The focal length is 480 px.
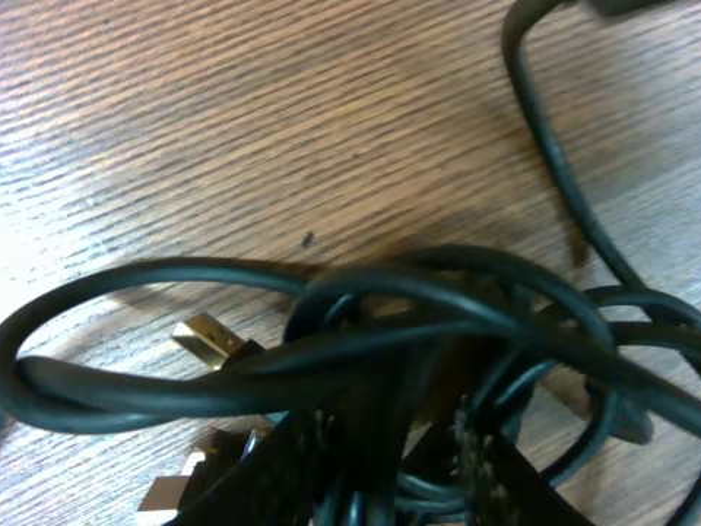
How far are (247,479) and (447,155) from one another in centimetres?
9.8

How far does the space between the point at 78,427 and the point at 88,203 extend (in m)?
0.06

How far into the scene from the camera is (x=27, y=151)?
0.392ft

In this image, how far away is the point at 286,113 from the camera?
12.5 centimetres

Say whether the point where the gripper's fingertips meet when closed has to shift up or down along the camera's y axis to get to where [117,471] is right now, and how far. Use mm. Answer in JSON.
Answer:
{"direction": "down", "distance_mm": 22}

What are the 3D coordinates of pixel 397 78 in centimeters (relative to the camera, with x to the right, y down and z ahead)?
(1.3, -5.0, 12.7)

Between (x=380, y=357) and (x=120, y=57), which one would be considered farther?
(x=120, y=57)

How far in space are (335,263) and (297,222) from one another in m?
0.01

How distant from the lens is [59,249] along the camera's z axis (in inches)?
4.84

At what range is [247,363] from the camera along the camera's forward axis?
0.276 ft

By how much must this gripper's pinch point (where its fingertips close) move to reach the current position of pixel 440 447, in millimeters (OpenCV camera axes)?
(16, 16, 30)

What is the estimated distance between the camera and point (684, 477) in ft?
0.51

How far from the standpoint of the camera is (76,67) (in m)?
0.12

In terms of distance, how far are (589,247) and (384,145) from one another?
71mm

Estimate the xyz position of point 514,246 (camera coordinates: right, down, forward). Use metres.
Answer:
(0.049, -0.005, 0.137)

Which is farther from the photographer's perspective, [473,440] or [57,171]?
[57,171]

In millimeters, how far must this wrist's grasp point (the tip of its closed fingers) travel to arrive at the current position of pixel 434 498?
35

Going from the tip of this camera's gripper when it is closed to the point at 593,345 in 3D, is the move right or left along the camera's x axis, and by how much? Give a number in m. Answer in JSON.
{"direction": "right", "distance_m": 0.035}

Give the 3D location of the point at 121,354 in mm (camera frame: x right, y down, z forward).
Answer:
(-59, 24, 128)

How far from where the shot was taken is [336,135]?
127mm

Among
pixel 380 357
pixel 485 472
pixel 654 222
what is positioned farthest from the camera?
pixel 654 222

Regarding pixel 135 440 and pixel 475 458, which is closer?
pixel 475 458

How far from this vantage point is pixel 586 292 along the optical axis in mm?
128

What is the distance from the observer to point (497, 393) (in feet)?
0.39

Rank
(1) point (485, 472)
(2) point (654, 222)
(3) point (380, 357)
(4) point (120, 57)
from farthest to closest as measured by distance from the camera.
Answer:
(2) point (654, 222) → (4) point (120, 57) → (3) point (380, 357) → (1) point (485, 472)

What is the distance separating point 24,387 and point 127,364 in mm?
49
